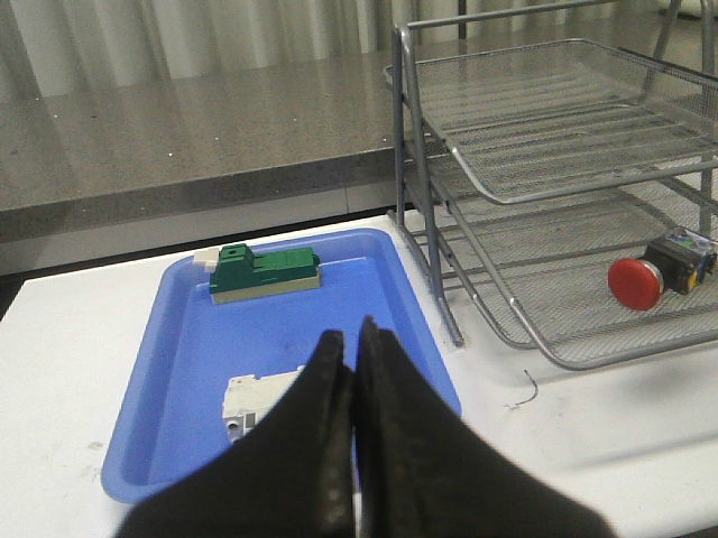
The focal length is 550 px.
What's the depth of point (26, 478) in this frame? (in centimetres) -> Depth: 42.8 centimetres.
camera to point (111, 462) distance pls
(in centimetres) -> Its depth is about 39.4 centimetres.
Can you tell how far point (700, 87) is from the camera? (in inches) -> Depth: 20.2 inches.
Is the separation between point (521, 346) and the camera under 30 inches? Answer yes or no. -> Yes.
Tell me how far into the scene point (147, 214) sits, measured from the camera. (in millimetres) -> That's 692 millimetres.
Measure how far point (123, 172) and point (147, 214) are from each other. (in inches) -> That's roughly 3.2 inches.
